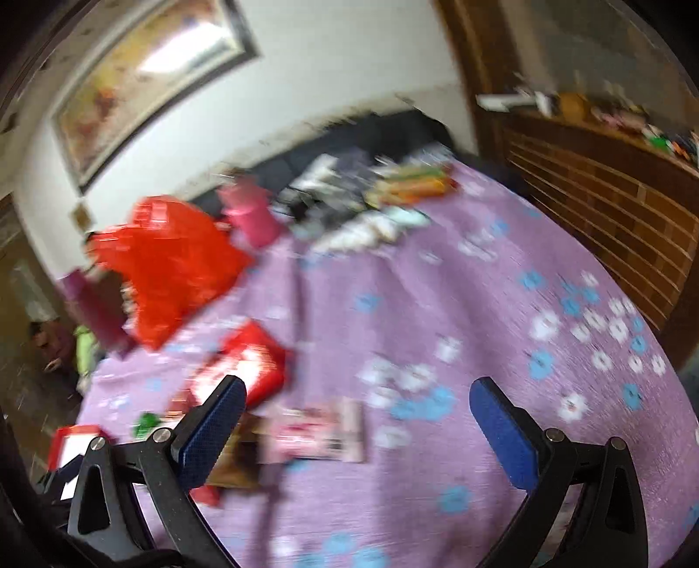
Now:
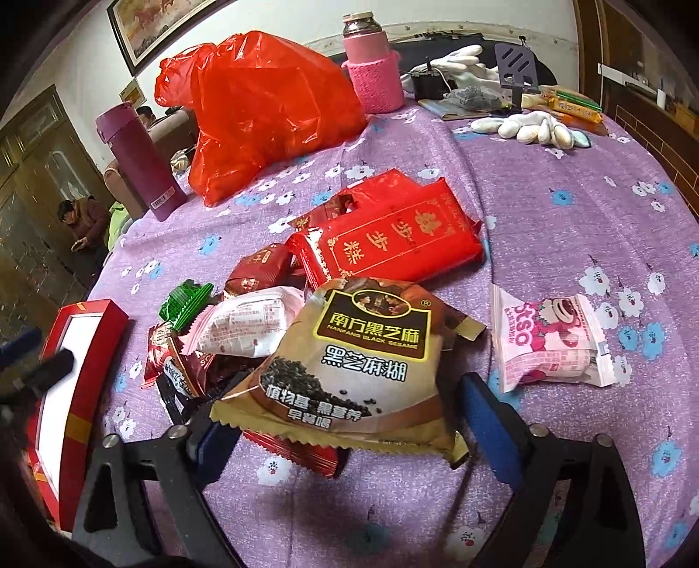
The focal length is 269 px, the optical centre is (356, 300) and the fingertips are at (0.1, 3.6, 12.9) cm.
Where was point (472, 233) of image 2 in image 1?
[275, 368]
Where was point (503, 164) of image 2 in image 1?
[329, 285]
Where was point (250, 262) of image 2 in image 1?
[177, 399]
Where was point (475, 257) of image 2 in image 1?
[280, 381]
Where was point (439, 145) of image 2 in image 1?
[285, 284]
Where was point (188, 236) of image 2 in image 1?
[141, 378]
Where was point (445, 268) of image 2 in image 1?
[264, 392]
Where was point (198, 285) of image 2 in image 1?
[153, 415]
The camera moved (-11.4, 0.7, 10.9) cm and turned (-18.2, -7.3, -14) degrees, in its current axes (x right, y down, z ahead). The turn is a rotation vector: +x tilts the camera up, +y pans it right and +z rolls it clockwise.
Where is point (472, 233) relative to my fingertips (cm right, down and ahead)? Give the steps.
Same point in image 1: (275, 368)
Lens distortion: too large to triangulate
Depth by eye ~ 14.1 cm
Right of the camera ~ 6.7 cm
Down from the camera ~ -3.8 cm
From the fingertips = (right, down, depth) - fingertips = (6.7, -3.8, 14.1) - (0.1, 3.6, 12.9) = (6.6, -7.4, 1.2) cm
Between the fingers? no
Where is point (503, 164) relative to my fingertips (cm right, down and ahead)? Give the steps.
Same point in image 1: (329, 285)
Lens distortion: too large to triangulate
Depth by eye ~ 20.7 cm
Right of the camera ~ 14.2 cm
Down from the camera ~ -13.2 cm
From the fingertips = (right, down, depth) - fingertips = (14.2, -13.2, 20.7) - (0.1, 3.6, 12.9) = (14.1, -16.8, 7.8) cm
Between the fingers? no
